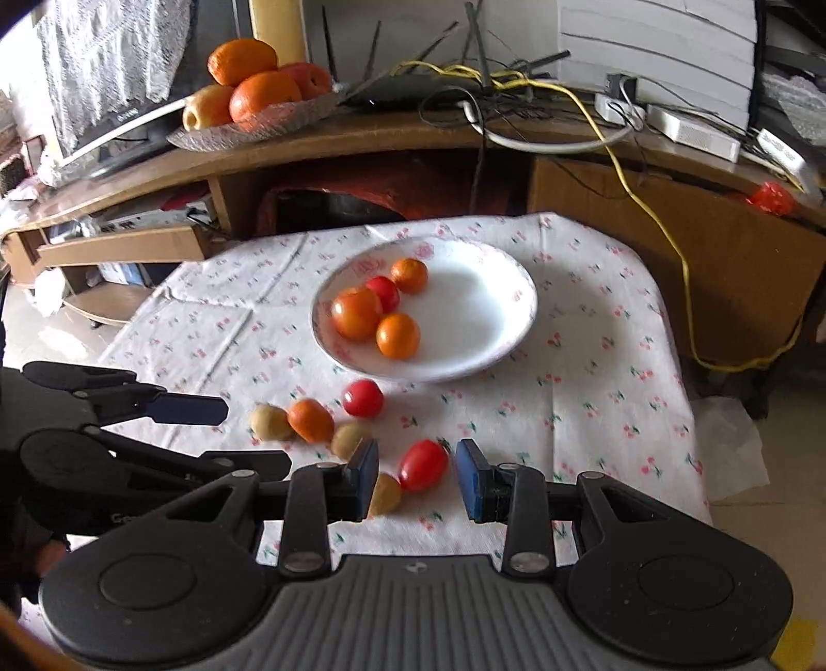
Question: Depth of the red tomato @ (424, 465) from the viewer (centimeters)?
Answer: 21.4 cm

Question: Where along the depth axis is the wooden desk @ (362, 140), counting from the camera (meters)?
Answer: 0.349 m

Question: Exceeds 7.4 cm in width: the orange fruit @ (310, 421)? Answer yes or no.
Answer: No

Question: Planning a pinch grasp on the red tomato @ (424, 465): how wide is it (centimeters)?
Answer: 2.6 cm

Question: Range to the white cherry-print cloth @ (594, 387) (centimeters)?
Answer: 25.9 cm

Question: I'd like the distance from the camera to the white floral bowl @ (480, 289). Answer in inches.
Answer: 13.0 in

